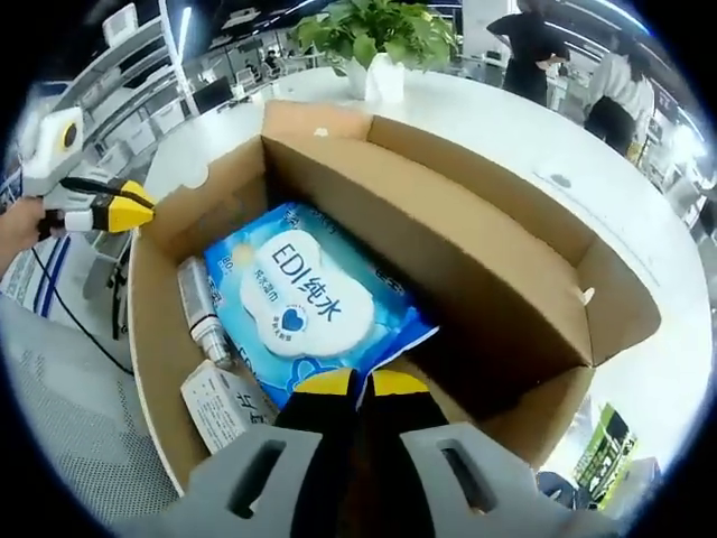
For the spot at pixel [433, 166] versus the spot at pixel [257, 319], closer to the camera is the spot at pixel [257, 319].
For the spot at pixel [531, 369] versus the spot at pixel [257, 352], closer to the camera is the spot at pixel [531, 369].
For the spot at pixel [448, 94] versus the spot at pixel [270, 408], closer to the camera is the spot at pixel [270, 408].
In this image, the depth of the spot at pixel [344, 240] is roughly 164 millimeters.
